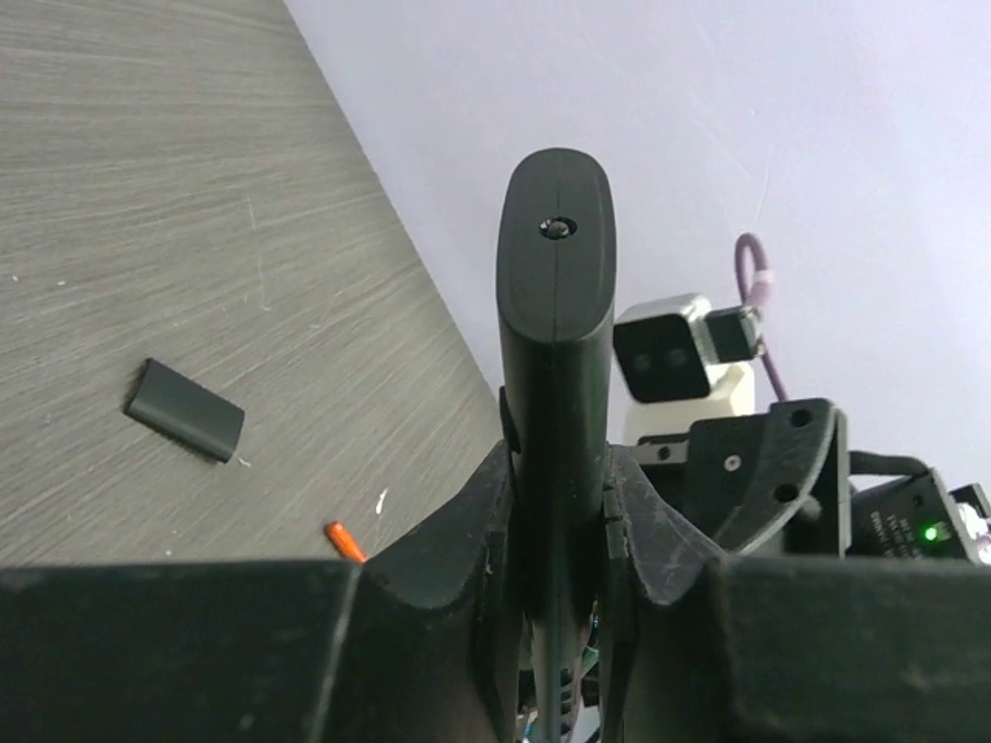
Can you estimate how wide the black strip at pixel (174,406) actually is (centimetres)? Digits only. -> 3.3
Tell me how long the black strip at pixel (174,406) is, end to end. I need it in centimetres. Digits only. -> 6.0
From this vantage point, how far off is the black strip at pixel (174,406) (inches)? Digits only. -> 14.5
